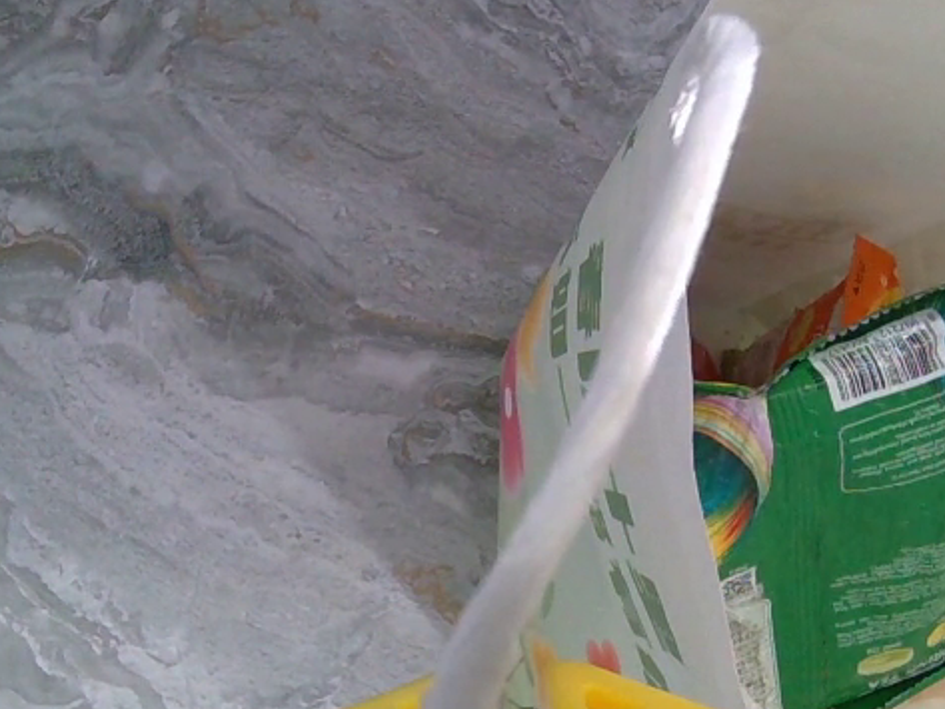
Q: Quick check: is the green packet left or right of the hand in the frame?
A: Right
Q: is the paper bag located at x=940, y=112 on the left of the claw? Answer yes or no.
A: No
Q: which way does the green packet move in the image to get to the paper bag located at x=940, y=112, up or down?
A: Up
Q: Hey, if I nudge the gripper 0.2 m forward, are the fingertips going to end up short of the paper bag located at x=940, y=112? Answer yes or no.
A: No
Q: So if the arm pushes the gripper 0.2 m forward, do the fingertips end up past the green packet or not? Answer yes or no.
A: Yes
